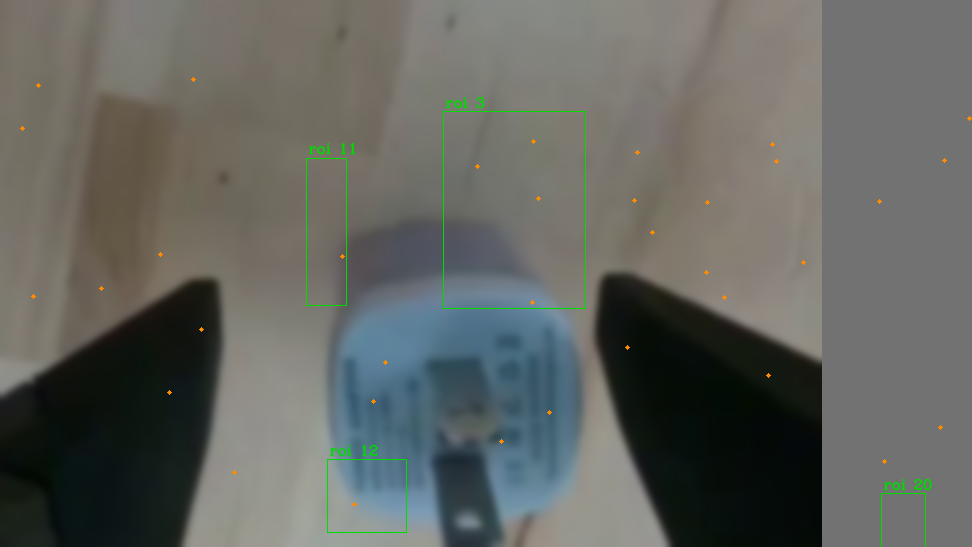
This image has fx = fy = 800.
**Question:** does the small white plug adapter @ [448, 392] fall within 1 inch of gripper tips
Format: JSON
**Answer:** {"estimate": true}

